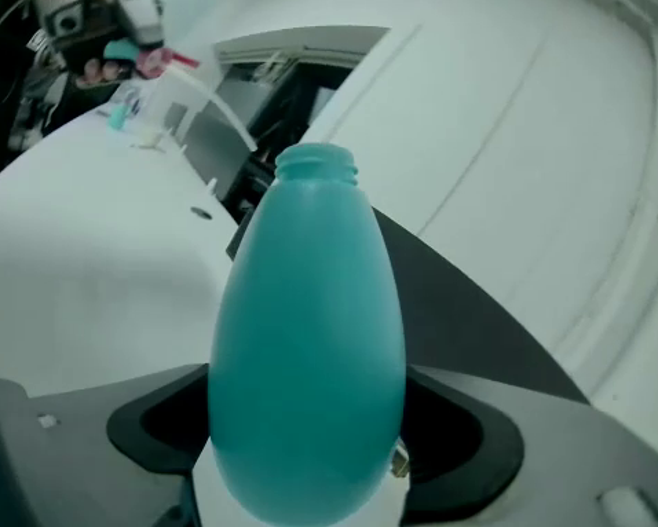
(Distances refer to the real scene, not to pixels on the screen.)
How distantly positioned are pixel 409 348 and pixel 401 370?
11.10 inches

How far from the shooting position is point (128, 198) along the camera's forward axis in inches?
12.44

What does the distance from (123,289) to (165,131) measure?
67.03 inches

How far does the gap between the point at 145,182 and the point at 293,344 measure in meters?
0.639

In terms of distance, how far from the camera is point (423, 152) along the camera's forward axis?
1.848ft

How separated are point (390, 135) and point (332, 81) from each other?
0.875m

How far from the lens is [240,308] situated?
2.89 inches

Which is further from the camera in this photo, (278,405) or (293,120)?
(293,120)

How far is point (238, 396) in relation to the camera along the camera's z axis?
0.066 metres

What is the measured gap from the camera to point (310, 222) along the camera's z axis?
0.255 feet

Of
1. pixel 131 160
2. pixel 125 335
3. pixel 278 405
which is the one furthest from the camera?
pixel 131 160

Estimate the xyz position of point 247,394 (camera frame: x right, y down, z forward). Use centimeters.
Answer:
(-2.9, 4.8, 6.5)

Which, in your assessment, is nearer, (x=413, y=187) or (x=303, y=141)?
(x=413, y=187)

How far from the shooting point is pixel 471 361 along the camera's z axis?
0.905 feet

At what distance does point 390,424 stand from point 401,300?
28.0cm

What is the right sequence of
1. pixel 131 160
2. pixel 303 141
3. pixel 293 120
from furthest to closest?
pixel 293 120, pixel 303 141, pixel 131 160

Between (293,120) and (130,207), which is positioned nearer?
(130,207)

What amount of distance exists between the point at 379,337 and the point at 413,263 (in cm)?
28.5

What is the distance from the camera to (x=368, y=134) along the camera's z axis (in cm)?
63.7

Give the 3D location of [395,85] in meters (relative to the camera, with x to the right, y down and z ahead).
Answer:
(0.254, -0.627, 0.595)

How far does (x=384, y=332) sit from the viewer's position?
76 mm

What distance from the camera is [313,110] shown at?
1.312 meters

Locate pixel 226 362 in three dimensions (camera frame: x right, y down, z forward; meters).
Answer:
(-0.039, 0.039, 0.070)
